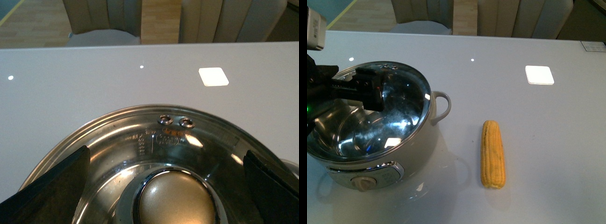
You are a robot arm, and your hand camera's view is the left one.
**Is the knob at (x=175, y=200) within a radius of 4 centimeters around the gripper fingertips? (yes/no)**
Yes.

